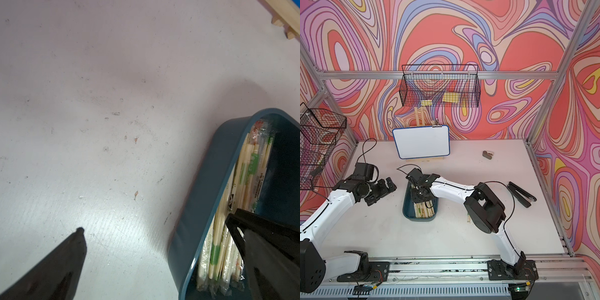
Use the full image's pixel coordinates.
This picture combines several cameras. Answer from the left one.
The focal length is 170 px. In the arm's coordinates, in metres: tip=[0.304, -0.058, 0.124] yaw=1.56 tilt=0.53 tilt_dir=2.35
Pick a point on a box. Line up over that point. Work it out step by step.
Box: at (197, 187)
Spot straight below the gripper: (126, 184)
Gap right in the picture ≈ 0.087 m
Gap up in the picture ≈ -0.010 m
Picture right, in the arm's axes = (cos(yaw), sin(yaw)) = (cos(1.56), sin(1.56)) = (0.011, 1.000)
Picture up, in the arm's axes = (-sin(yaw), cos(yaw)) = (-1.000, 0.011)
Move = gap right × picture right + gap up × picture up = 0.087 × (0.011, 1.000) + (-0.010) × (-1.000, 0.011) = (0.011, 0.087) m
Target = tip + move = (0.304, -0.058) + (0.011, 0.087) = (0.315, 0.029) m
Distance to move = √(0.011² + 0.087²) = 0.088 m
Lined up to begin with (within 0.02 m)? 0.088 ≥ 0.02, so no
